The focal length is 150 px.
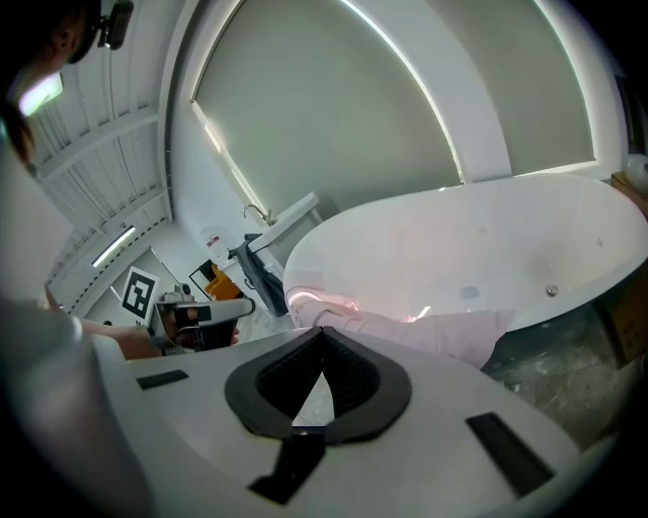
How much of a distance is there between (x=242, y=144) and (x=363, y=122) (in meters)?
1.00

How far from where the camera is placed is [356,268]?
29.46 inches

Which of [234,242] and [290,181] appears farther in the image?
[234,242]

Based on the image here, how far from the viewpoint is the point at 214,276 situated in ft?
10.47

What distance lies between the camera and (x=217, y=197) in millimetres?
1409

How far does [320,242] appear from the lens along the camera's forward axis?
0.66m

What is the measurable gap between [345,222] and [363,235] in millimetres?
110

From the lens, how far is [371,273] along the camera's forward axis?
760mm

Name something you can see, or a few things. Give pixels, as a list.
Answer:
- cloth [414, 329]

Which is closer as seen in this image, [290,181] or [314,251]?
[314,251]

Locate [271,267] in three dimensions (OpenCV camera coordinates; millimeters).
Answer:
(-260, 65, 717)

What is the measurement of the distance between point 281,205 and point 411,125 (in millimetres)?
1080

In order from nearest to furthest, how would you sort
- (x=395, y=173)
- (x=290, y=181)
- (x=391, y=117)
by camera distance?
(x=391, y=117)
(x=395, y=173)
(x=290, y=181)

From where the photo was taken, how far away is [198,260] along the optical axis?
3.39m

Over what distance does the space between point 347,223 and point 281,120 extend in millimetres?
826

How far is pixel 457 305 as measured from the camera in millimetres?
539

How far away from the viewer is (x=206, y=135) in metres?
1.00

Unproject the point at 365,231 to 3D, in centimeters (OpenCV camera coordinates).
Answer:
(19.4, -11.3, 73.4)
